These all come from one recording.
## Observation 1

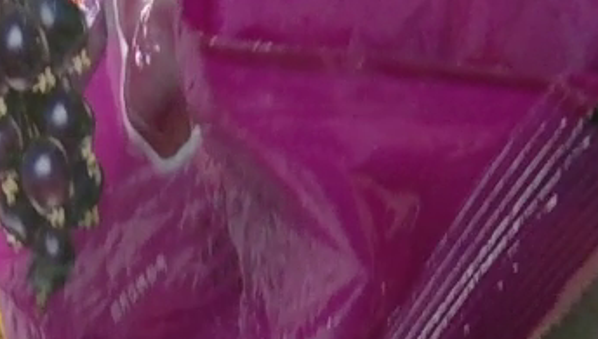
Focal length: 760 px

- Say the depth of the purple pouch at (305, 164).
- About 7.5 centimeters
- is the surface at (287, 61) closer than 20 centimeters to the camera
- Yes
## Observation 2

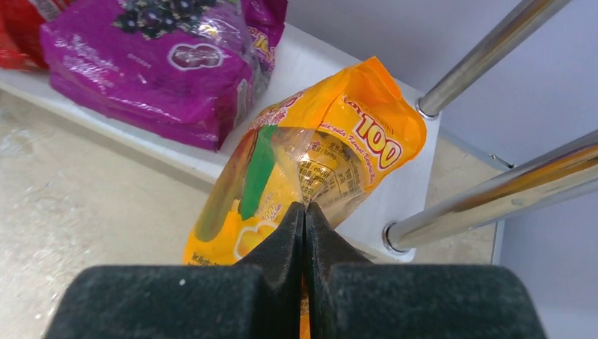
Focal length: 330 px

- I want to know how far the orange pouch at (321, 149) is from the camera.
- About 14.6 centimeters
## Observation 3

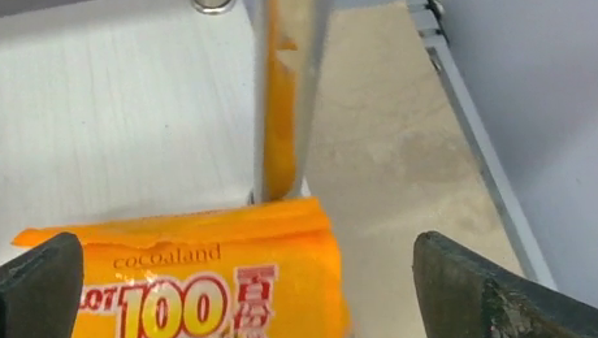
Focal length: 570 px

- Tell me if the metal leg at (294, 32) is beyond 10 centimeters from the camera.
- Yes
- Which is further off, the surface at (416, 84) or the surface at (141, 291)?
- The surface at (416, 84)
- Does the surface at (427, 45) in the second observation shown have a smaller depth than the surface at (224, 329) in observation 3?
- No
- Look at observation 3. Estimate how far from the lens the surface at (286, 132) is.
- About 22.5 centimeters
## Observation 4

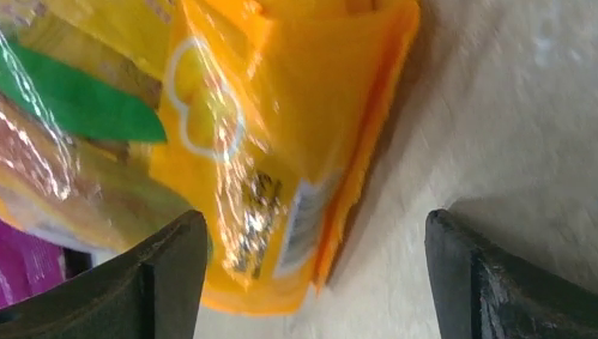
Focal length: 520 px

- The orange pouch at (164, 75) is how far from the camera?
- About 13.1 centimeters
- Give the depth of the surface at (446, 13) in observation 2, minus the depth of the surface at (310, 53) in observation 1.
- 26.3 centimeters
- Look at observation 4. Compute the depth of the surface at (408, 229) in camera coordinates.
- About 16.4 centimeters
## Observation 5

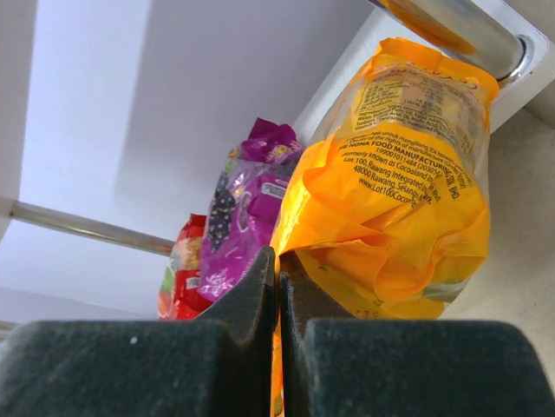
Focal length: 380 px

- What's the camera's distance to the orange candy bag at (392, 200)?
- About 11.3 centimeters
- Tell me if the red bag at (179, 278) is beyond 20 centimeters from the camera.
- Yes
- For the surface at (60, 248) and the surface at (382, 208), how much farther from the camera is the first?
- About 65.1 centimeters
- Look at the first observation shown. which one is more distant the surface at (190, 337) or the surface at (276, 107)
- The surface at (190, 337)
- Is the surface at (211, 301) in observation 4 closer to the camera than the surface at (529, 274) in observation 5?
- Yes
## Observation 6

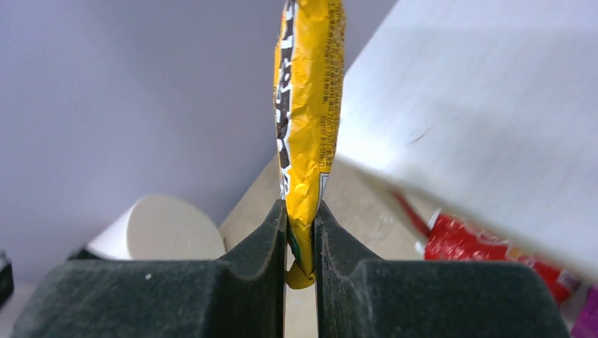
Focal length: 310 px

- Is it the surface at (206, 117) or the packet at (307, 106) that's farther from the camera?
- The surface at (206, 117)
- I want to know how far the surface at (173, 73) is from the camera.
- About 63.4 centimeters
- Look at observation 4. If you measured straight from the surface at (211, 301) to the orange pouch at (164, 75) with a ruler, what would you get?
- About 8.3 centimeters
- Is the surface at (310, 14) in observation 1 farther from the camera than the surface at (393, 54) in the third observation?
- No
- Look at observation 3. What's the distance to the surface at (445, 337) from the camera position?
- About 12.9 centimeters
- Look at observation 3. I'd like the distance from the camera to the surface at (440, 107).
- About 43.1 centimeters
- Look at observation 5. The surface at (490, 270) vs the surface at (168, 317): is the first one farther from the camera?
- No
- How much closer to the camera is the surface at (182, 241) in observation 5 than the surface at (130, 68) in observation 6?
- 14.2 centimeters
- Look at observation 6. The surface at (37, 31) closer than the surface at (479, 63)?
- No
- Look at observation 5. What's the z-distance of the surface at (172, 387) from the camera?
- About 3.1 centimeters
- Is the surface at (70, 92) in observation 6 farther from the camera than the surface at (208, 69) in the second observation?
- Yes
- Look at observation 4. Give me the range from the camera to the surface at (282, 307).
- About 18.8 centimeters
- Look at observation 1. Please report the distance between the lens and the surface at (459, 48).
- About 7.8 centimeters
